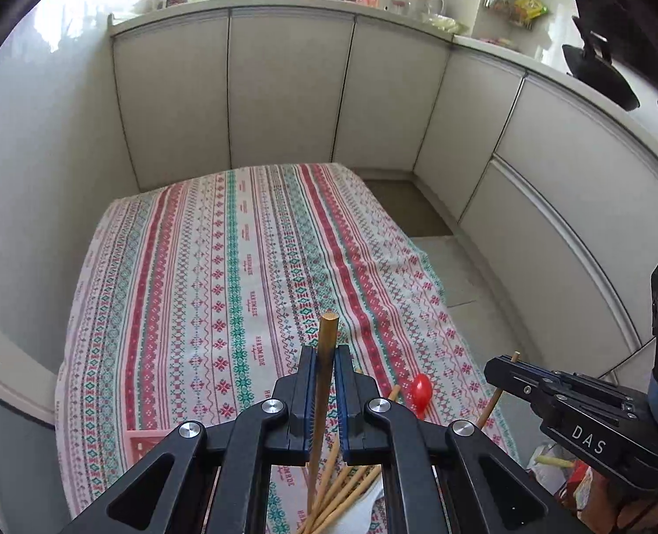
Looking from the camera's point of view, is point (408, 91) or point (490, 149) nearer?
point (490, 149)

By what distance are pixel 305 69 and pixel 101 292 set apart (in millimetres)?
862

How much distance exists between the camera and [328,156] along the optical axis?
1.034 m

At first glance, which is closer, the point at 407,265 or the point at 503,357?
the point at 503,357

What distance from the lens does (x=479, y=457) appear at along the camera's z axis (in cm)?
5.2

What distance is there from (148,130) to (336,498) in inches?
43.41

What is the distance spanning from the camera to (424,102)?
90.8cm

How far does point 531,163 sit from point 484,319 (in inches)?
20.54

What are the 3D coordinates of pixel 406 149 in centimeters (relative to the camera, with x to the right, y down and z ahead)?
(34.1, -52.4, 108.2)

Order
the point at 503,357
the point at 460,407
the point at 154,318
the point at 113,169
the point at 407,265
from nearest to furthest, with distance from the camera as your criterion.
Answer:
the point at 503,357 < the point at 460,407 < the point at 154,318 < the point at 407,265 < the point at 113,169

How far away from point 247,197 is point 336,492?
498mm

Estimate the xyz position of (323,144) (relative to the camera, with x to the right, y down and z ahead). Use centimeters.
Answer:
(-2.2, -48.0, 98.6)

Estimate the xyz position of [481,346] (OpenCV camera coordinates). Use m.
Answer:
(0.469, 0.236, 0.710)

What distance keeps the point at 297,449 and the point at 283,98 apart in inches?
38.65

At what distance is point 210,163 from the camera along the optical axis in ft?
2.984

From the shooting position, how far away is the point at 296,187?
1.749 ft

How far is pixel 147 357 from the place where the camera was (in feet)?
0.888

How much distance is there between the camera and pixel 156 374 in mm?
257

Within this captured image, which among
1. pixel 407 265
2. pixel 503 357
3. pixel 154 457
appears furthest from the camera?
pixel 407 265

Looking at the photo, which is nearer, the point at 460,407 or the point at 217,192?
the point at 460,407

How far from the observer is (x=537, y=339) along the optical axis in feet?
2.050

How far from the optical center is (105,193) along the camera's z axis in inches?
23.65

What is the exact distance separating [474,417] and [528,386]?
21.7 centimetres
